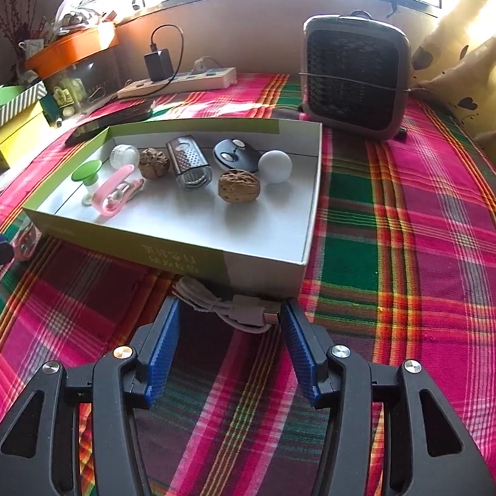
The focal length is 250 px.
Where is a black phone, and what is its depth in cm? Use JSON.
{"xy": [140, 112], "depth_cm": 34.5}
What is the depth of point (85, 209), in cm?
21.3
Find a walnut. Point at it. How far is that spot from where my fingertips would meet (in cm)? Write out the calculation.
Where the fingertips would meet: at (230, 309), depth ≈ 12.9 cm
Walnut: at (238, 186), depth ≈ 16.9 cm
Ahead = object depth - fingertip depth = 16.9 - 12.9 = 4.0 cm
Right of the fingertips ≈ 0.6 cm
Down from the fingertips ≈ -7.2 cm
Total distance = sqrt(ahead^2 + right^2 + down^2) = sqrt(4.0^2 + 0.6^2 + (-7.2)^2) = 8.3 cm
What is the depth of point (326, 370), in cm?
7.0
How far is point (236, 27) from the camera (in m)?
0.414
